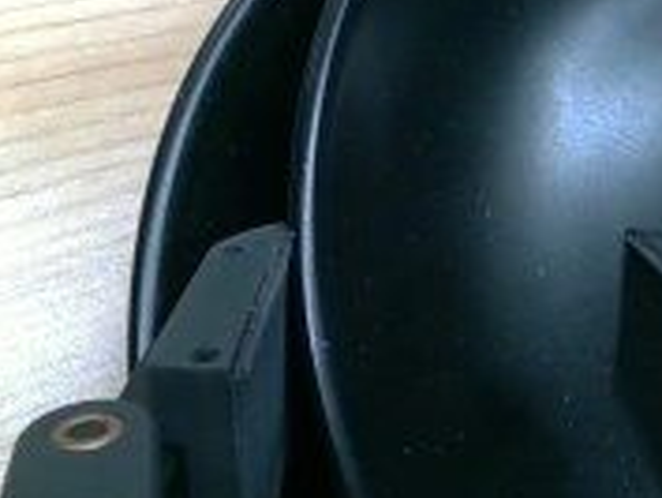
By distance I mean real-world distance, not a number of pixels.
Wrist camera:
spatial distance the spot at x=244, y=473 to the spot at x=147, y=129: 4 in
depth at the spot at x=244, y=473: 3 in
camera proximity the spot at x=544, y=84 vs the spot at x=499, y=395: The spot at x=499, y=395
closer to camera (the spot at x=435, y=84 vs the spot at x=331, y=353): The spot at x=331, y=353
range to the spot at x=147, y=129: 6 in
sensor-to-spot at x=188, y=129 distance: 4 in
